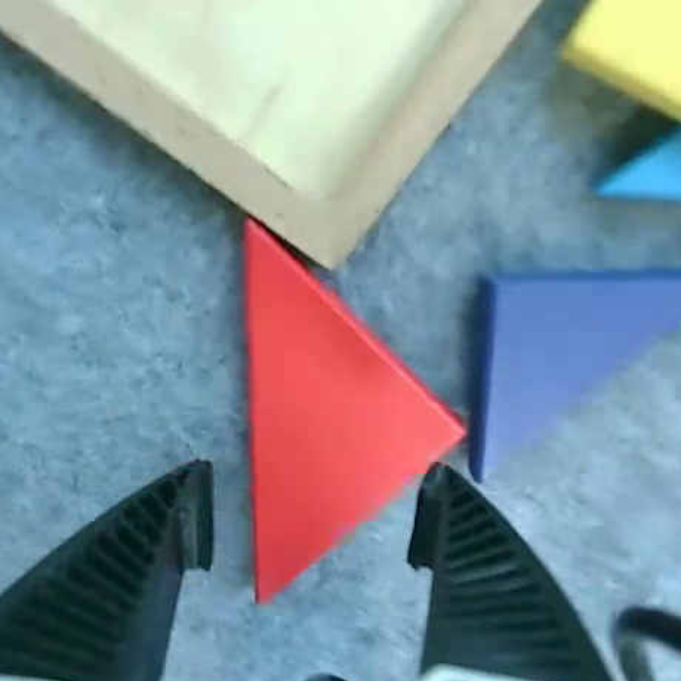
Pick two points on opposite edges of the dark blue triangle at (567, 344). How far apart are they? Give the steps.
Actual span ≈ 3.3 cm
Endpoints: (511, 273), (599, 383)
Span in pixels = √((599 − 511)² + (383 − 273)²) = 141 px
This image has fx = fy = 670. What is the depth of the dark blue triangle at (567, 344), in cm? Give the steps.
Distance = focal length × actual span / span in pixels = 670 × 3.3 / 141 = 15.7 cm
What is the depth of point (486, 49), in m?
0.126
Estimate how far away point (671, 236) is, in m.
0.145
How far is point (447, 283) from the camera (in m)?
0.151
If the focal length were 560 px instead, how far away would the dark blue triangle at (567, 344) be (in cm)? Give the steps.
Distance = focal length × actual span / span in pixels = 560 × 3.3 / 141 = 13.1 cm
